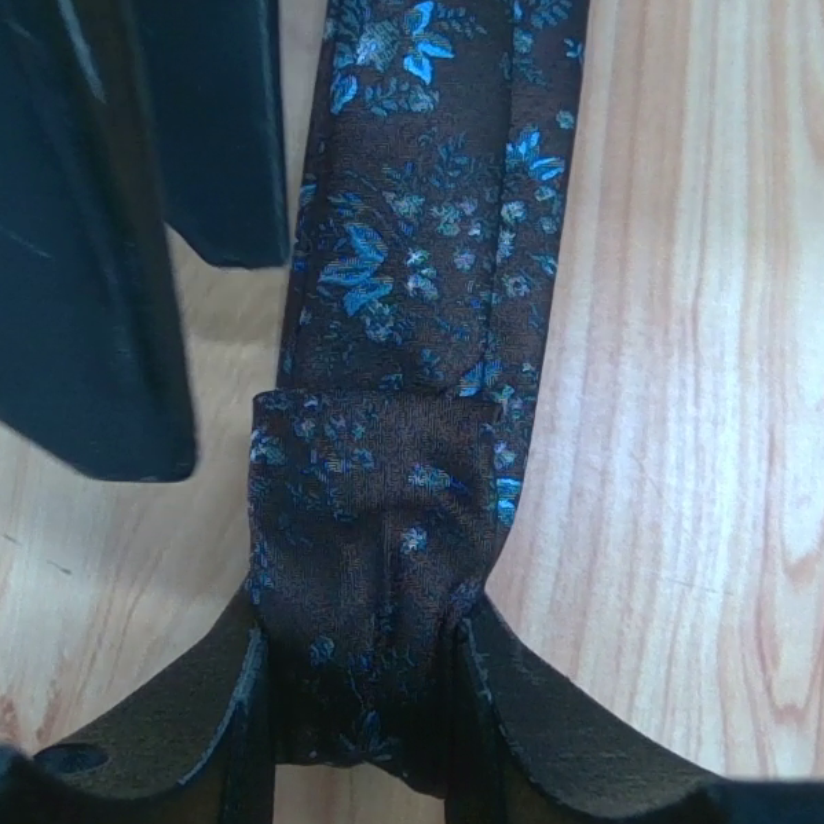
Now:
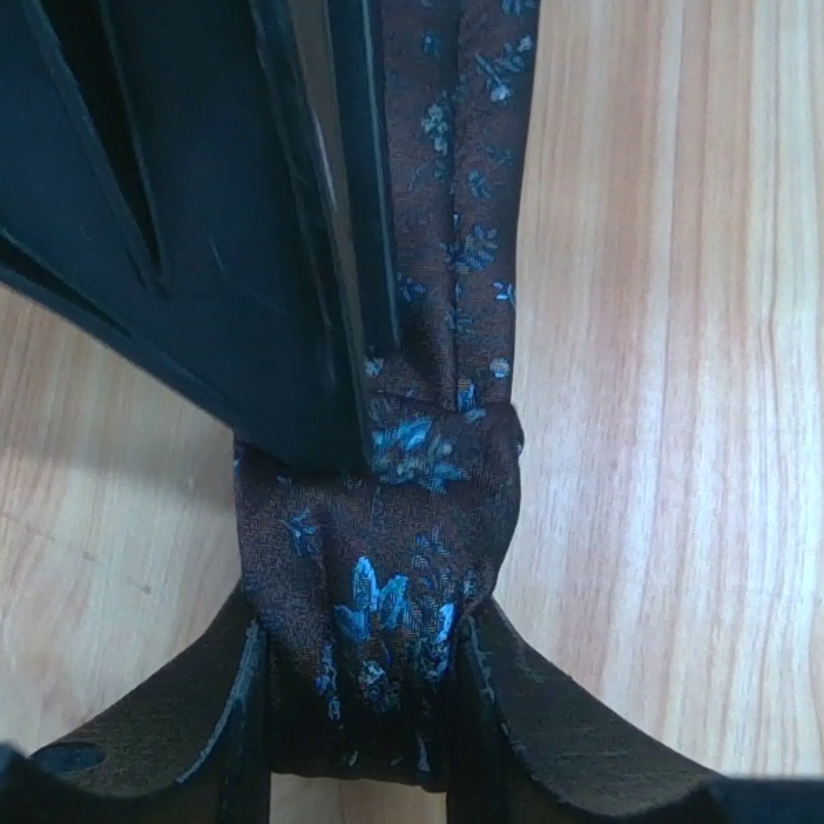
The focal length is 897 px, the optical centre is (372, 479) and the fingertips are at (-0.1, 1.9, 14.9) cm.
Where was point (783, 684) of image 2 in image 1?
[690, 673]
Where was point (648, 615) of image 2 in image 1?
[559, 603]
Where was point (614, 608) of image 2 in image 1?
[526, 596]
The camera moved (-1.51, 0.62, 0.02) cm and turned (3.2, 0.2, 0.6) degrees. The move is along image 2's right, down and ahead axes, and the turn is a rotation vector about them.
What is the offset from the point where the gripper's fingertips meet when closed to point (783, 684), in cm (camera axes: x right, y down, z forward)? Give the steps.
In image 1: (690, 673)
Lens distortion: small
With the camera's turn undone = (690, 673) rotated by (-3.2, -0.2, -0.6) degrees = (693, 722)
Shift in x = 693 - 783 = -90 px
Pixels from centre = 693 - 372 = 321 px
Depth = (focal length * move right - pixels from centre * move ahead) / shift = (897 * (-1.51) - 321 * 0.02) / (-90) = (-1354.47 - 6.42) / (-90) = -1360.89 / (-90) = 15.1 cm
Right of the camera = (x - centre x) * depth / focal length = (783 - 372) * 15.1 / 897 = 6.9 cm
Down from the camera = (y - centre y) * depth / focal length = (684 - 479) * 15.1 / 897 = 3.5 cm
Offset = (right, down, depth) - fingertips = (6.9, 3.5, 15.1) - (-0.1, 1.9, 14.9) = (7.0, 1.6, 0.2) cm
Between the fingers? no
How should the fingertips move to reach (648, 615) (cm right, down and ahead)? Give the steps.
In image 1: (559, 603)
Lens distortion: small
With the camera's turn undone = (559, 603) rotated by (-3.2, -0.2, -0.6) degrees = (559, 652)
Shift in x = 559 - 648 = -89 px
Pixels from centre = 559 - 372 = 187 px
Depth = (focal length * move right - pixels from centre * move ahead) / shift = (897 * (-1.51) - 187 * 0.02) / (-89) = (-1354.47 - 3.74) / (-89) = -1358.21 / (-89) = 15.3 cm
Right of the camera = (x - centre x) * depth / focal length = (648 - 372) * 15.3 / 897 = 4.7 cm
Down from the camera = (y - centre y) * depth / focal length = (615 - 479) * 15.3 / 897 = 2.3 cm
Offset = (right, down, depth) - fingertips = (4.7, 2.3, 15.3) - (-0.1, 1.9, 14.9) = (4.8, 0.4, 0.4) cm
Between the fingers? maybe
